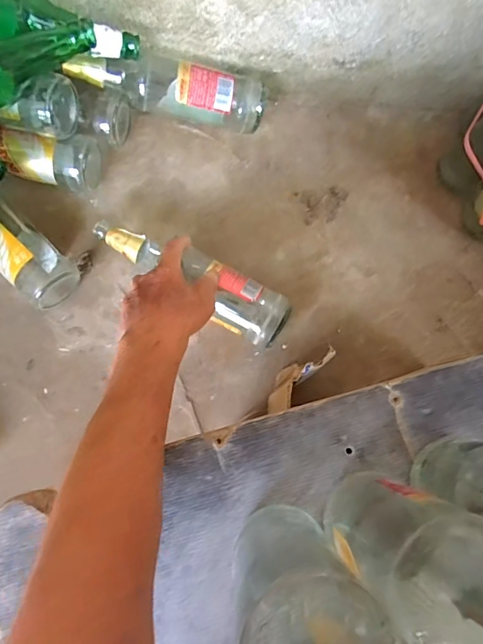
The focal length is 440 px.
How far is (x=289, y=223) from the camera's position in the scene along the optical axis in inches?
23.97

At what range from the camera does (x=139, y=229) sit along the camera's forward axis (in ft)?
1.980

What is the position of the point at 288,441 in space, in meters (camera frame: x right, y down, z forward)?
(0.036, 0.093, 0.341)

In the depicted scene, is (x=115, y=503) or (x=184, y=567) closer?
(x=115, y=503)

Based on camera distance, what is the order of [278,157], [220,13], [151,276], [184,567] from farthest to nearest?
[278,157] → [220,13] → [151,276] → [184,567]

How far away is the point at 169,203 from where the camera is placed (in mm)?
614

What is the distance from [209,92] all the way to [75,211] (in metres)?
0.243

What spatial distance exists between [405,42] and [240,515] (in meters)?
0.564

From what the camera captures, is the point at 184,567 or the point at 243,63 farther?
the point at 243,63

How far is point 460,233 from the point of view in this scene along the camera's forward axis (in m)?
0.626

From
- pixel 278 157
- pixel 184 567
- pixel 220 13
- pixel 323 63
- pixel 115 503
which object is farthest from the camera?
pixel 278 157

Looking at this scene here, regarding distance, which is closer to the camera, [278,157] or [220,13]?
[220,13]

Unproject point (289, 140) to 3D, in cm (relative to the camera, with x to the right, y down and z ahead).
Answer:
(6.8, -25.7, 62.3)

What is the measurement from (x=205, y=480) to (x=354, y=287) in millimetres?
362

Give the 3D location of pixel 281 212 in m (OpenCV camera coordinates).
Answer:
(0.055, -0.152, 0.612)

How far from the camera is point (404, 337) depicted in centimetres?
59.3

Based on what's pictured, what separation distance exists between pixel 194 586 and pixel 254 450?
10.5 cm

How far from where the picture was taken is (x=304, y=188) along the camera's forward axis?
0.621 metres

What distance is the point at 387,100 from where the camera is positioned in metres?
0.632

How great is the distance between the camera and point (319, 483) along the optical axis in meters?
0.336

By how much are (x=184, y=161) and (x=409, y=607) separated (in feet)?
1.898

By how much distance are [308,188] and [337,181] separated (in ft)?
0.146

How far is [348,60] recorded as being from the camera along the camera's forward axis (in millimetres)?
563
